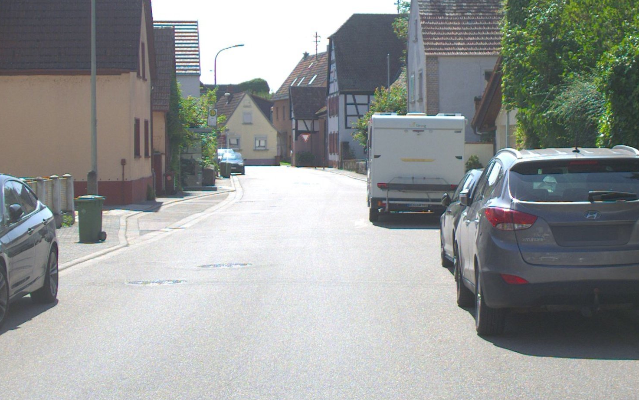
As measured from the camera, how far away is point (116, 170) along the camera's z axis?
49341 millimetres

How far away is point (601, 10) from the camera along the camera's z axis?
27.3m

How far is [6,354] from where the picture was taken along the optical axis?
12483 mm

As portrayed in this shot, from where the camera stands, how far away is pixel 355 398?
979 centimetres

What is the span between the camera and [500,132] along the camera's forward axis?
58619 mm

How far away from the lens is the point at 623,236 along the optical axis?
12.3m

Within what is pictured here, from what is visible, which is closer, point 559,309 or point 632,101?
point 559,309

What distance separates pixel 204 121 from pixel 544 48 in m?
47.5

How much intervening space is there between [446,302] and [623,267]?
4.34 m

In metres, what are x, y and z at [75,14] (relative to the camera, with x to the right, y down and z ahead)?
(-8.28, -6.26, 50.31)

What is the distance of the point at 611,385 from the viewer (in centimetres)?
1039

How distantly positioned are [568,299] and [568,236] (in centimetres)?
51

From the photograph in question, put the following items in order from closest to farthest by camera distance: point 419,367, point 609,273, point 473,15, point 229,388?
1. point 229,388
2. point 419,367
3. point 609,273
4. point 473,15

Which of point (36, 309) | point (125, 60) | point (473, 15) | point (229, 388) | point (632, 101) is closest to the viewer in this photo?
point (229, 388)

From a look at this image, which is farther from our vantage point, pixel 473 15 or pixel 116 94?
pixel 473 15

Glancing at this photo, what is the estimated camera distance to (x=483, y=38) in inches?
2607

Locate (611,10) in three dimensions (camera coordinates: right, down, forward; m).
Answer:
(5.38, -3.47, 27.37)

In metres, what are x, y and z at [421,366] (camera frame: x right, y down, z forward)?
(0.77, 1.25, 11.24)

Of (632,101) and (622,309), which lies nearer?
(622,309)

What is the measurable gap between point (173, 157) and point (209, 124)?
12.5m

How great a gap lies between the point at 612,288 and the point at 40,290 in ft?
23.7

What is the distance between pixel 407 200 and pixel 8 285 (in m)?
22.3

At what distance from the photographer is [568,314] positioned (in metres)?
12.6
